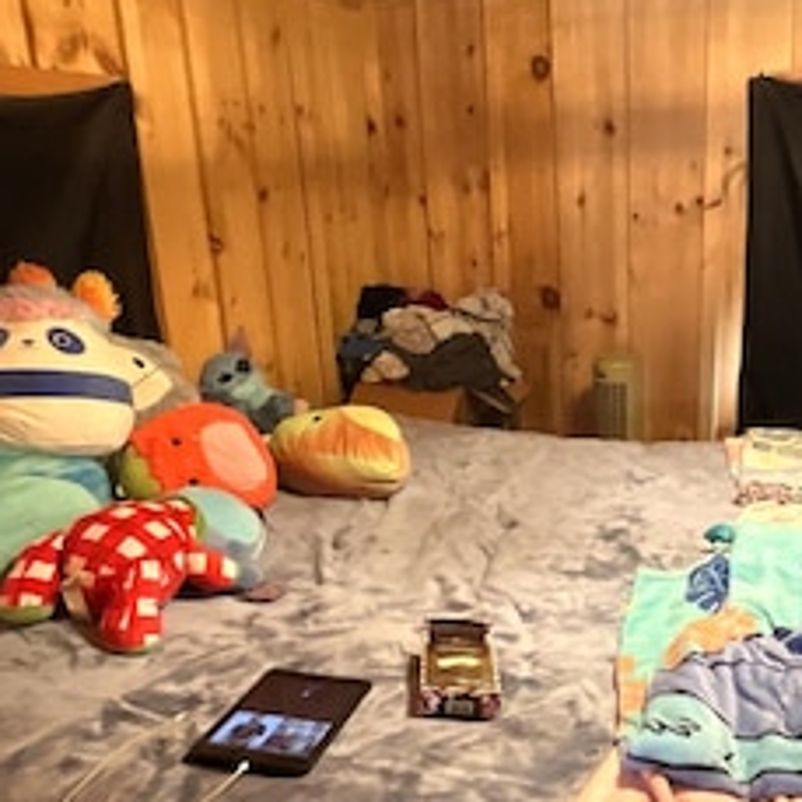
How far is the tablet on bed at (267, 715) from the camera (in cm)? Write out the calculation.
Endpoints: (184, 758), (371, 685)
Real span ≈ 27.4 cm
Span in pixels = √((371 - 184)² + (758 - 685)²) = 201 px
Focal length ≈ 930 px
Distance = focal length × real span / span in pixels = 930 × 27.4 / 201 = 126.8 cm
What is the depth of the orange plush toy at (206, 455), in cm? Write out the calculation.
Endpoints: (116, 456), (278, 473)
Real span ≈ 34.0 cm
Span in pixels = √((278 - 116)² + (473 - 456)²) = 163 px
Distance = focal length × real span / span in pixels = 930 × 34.0 / 163 = 194.0 cm
